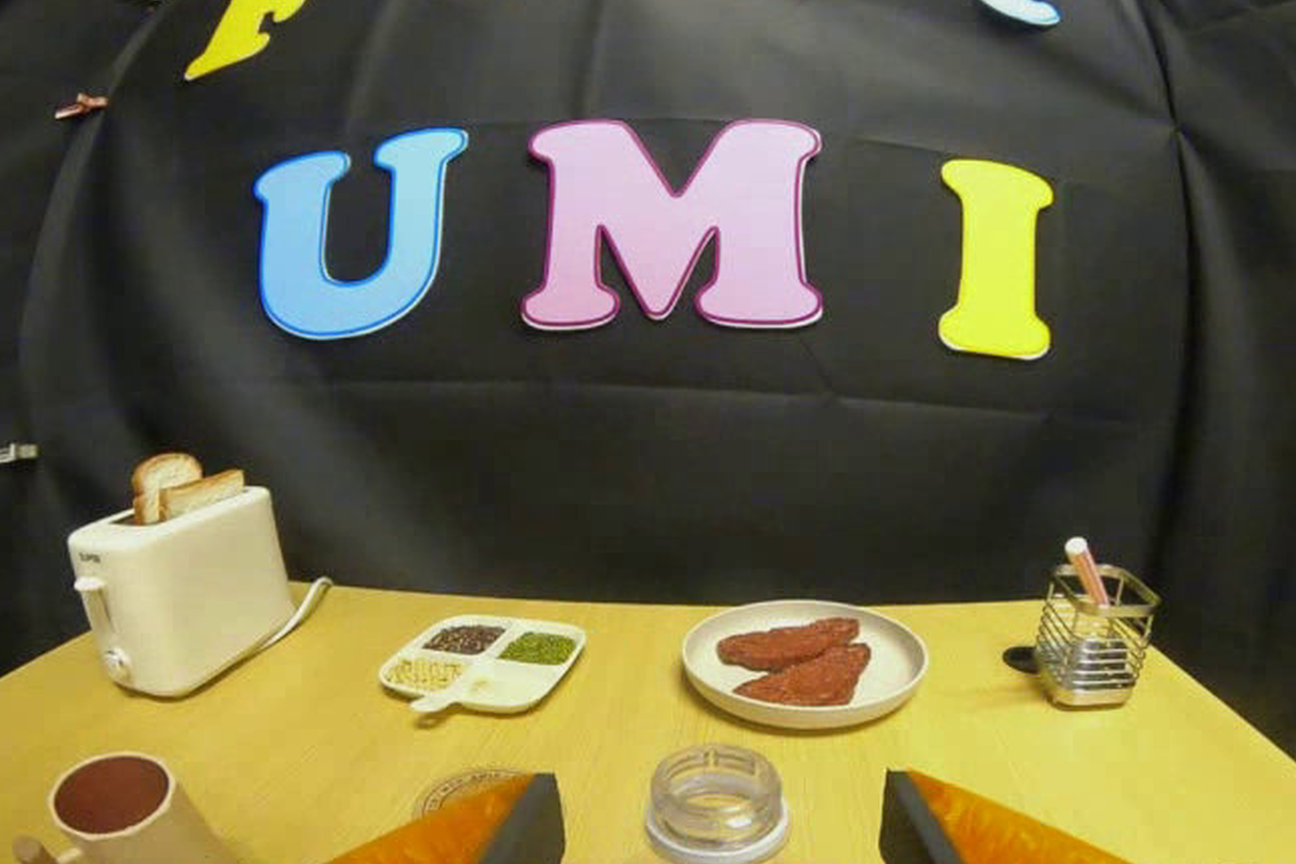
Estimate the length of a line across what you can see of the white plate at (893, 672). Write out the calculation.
Actual size ≈ 19.0 cm
Edge pixels: (684, 664), (927, 664)
Size in pixels = 927 − 684 = 243 px
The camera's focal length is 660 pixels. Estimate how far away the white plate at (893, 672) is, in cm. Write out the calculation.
Distance from the camera = focal length × actual size ÷ size in pixels = 660 × 19.0 ÷ 243 = 51.6 cm
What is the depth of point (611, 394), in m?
0.726
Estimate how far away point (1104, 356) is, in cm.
75.4
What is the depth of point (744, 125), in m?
0.655
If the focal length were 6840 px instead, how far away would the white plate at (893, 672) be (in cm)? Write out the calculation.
Distance from the camera = focal length × actual size ÷ size in pixels = 6840 × 19.0 ÷ 243 = 534.8 cm
